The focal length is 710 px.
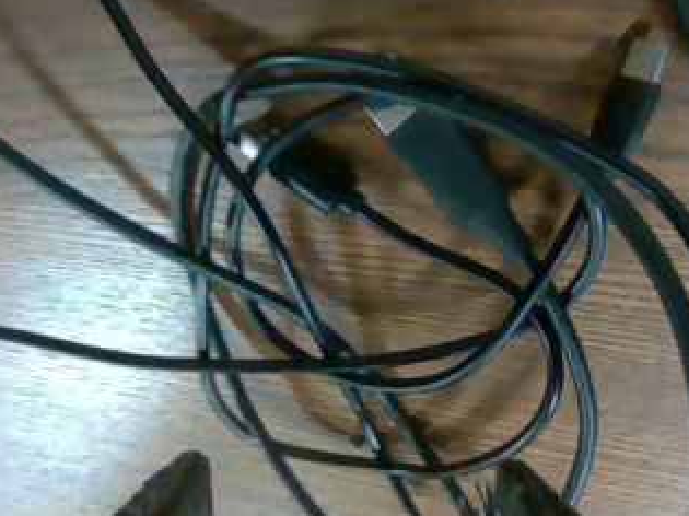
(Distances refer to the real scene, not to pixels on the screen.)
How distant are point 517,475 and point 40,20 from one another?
156 millimetres

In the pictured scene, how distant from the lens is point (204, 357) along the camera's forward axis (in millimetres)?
203

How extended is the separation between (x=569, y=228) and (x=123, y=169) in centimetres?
11.3

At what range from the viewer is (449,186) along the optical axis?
149mm

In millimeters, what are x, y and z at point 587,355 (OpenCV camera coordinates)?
(57, 23, 165)

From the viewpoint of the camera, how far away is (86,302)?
0.694ft

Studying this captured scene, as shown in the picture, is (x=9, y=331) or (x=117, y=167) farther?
(x=9, y=331)

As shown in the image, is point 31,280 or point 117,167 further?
point 31,280

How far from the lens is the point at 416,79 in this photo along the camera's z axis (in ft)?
0.461

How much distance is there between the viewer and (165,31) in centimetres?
16.4

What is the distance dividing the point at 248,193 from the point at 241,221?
0.041 ft

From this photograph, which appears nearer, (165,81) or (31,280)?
(165,81)

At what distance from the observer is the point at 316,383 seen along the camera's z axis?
0.196m

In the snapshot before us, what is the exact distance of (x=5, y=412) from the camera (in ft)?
0.817

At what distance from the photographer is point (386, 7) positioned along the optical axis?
14.5 centimetres

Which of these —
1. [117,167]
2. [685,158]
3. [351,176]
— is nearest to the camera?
[685,158]

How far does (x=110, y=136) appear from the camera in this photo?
7.18 inches

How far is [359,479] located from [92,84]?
0.130 meters

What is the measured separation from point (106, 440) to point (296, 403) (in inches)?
3.01

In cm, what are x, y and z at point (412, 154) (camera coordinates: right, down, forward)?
(1.4, -2.2, 14.7)

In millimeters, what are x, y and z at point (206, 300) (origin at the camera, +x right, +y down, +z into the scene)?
(-37, 11, 194)

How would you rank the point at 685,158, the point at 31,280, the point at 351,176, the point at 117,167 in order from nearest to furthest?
the point at 685,158
the point at 351,176
the point at 117,167
the point at 31,280

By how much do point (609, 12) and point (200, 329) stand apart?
0.130 metres
